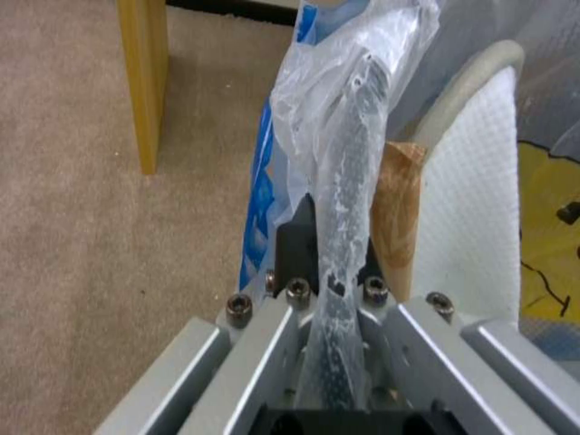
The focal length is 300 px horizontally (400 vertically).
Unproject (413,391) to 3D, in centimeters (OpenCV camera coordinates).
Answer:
(3.4, 3.6, 8.1)

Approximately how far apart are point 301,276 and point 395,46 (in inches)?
2.81

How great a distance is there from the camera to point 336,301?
0.091 m

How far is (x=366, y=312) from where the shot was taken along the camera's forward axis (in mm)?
94

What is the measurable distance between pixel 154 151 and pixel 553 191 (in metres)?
0.584

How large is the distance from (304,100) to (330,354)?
0.075m

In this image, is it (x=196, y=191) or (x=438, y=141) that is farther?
(x=196, y=191)

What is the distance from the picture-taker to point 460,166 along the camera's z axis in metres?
0.131

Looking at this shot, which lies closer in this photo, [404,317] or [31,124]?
[404,317]

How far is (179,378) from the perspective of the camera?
0.226ft

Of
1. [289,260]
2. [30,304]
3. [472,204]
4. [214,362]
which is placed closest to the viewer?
[214,362]

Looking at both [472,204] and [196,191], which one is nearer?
[472,204]

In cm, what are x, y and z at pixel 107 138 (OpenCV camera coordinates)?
(-37.5, -12.3, 60.0)

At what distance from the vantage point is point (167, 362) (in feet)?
0.239

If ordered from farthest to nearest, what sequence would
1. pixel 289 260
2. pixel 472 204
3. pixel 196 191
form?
pixel 196 191 > pixel 472 204 > pixel 289 260

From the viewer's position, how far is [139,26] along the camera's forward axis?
1.451ft

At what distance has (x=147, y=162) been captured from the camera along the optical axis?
0.558 m

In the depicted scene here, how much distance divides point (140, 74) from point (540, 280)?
0.523 metres

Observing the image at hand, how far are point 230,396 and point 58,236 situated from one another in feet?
1.771

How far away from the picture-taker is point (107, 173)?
1.818 feet

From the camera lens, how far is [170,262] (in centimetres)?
48.7

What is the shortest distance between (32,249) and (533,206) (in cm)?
60.9

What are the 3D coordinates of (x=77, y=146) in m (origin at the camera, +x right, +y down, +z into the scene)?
(-0.418, -0.105, 0.571)
